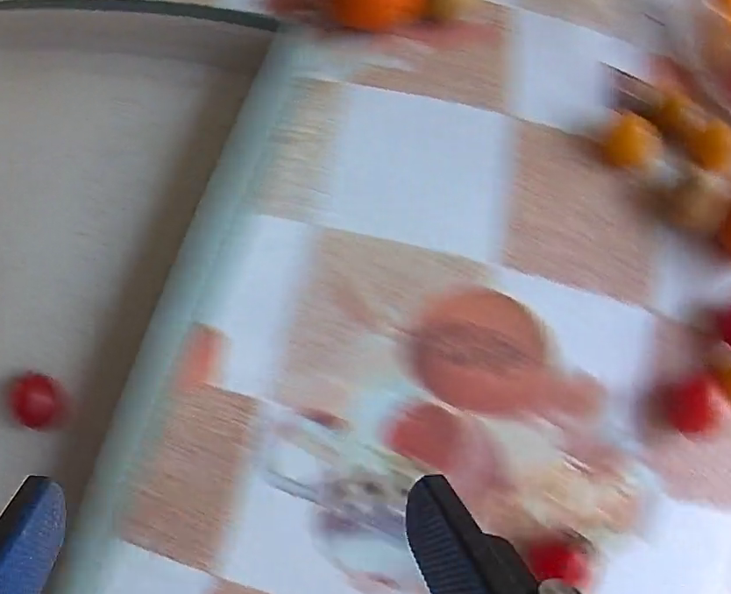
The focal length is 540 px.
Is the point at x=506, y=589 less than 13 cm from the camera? Yes
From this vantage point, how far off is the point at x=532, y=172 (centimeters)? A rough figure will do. 19 cm
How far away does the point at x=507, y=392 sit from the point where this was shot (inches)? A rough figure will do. 7 in
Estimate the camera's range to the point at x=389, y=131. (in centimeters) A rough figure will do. 20 cm
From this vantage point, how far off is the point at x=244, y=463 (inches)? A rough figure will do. 7 in
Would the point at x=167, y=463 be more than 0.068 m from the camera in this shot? Yes
